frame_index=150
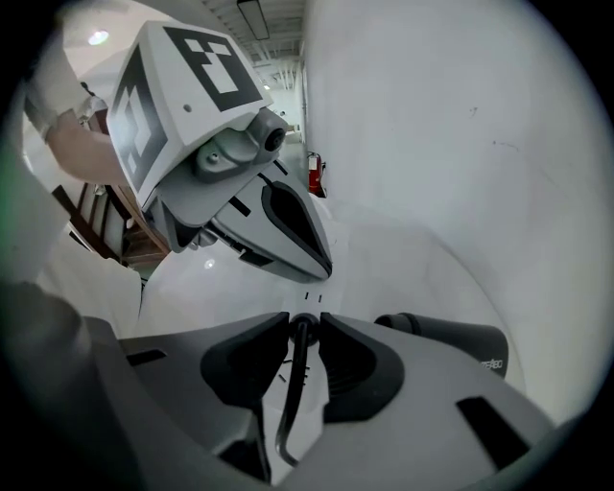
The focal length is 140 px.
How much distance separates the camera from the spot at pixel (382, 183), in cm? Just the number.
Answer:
47.2
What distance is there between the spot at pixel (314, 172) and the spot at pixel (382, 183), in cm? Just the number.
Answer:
136.0
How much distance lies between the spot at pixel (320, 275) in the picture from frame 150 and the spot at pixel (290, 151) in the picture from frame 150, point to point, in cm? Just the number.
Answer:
416.8
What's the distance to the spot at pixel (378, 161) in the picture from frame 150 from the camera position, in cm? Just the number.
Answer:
46.0
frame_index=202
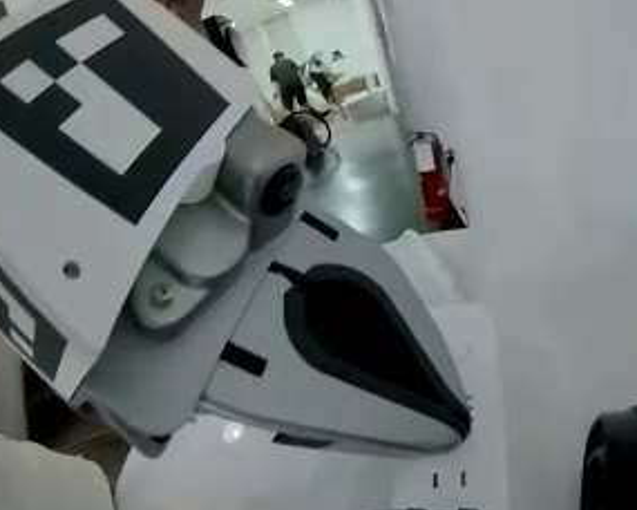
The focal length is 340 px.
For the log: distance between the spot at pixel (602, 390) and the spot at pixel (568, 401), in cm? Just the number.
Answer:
2.2
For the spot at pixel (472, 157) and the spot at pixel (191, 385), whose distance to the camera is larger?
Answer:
spot at pixel (472, 157)
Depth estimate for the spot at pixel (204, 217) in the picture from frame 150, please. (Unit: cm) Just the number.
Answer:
7.4
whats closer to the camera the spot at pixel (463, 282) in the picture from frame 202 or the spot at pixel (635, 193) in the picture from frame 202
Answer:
spot at pixel (463, 282) in the picture from frame 202
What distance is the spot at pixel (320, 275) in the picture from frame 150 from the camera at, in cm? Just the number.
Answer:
12.8
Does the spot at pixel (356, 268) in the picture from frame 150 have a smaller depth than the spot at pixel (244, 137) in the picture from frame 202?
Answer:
Nope.
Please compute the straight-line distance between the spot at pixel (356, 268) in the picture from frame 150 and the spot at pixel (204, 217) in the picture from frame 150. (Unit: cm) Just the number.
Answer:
17.4
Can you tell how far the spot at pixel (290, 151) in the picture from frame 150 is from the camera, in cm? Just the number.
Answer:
345.4
